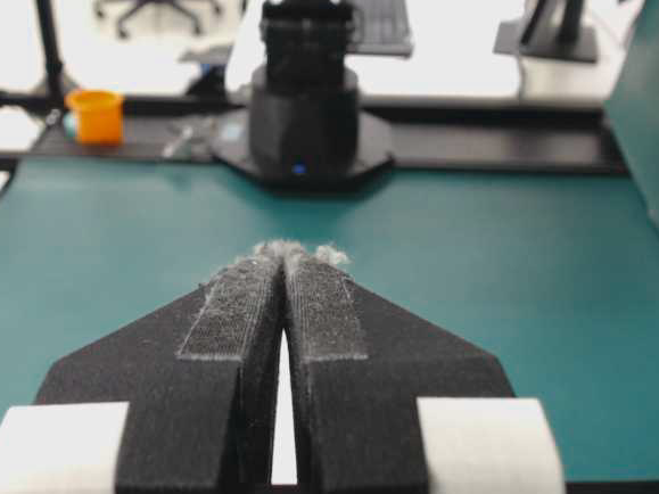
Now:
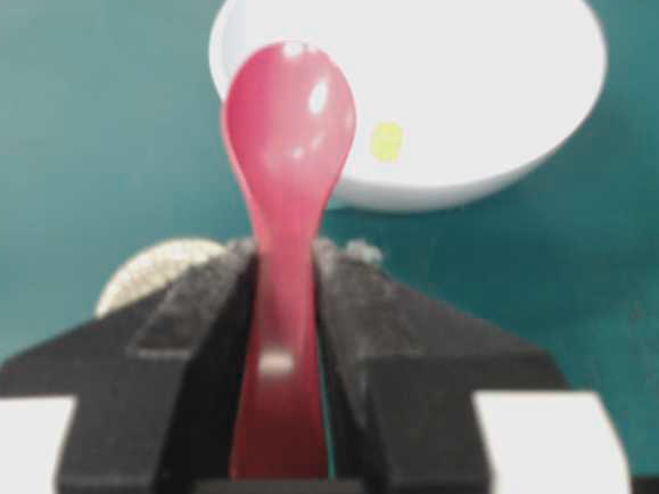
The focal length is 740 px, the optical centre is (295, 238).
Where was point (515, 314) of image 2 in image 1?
out of view
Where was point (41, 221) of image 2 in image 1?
out of view
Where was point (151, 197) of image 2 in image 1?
out of view
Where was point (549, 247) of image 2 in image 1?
out of view
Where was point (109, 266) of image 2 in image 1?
out of view
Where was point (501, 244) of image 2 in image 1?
out of view
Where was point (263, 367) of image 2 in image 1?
out of view
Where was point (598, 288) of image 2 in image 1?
out of view
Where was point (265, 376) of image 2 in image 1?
out of view
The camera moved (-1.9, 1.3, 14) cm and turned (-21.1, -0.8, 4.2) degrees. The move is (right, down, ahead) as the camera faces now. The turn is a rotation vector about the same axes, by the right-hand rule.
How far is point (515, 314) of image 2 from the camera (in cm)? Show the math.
Same point in image 1: out of view, so can't triangulate
Estimated depth ~ 28.9 cm
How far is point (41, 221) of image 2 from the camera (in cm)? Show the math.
Same point in image 1: out of view, so can't triangulate
Estimated depth ~ 32.1 cm
